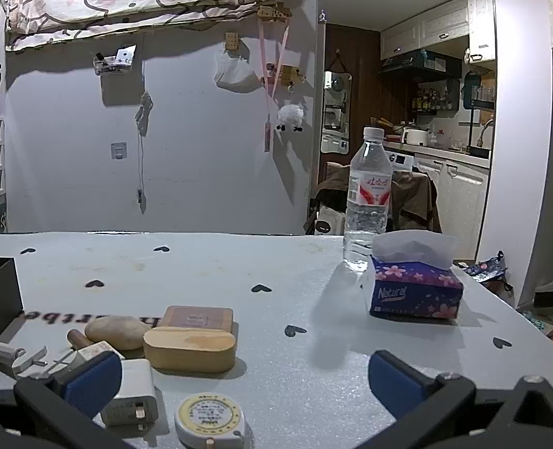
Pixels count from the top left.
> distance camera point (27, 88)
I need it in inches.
43.1 inches, roughly.
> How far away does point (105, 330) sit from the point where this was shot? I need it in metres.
Roughly 0.330 metres from the viewpoint.
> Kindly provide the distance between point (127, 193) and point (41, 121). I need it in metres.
Around 0.423 metres.
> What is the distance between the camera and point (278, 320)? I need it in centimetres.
Around 43.1 centimetres.
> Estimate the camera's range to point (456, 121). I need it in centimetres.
Close to 273.3 centimetres.
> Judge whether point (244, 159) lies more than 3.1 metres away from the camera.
no
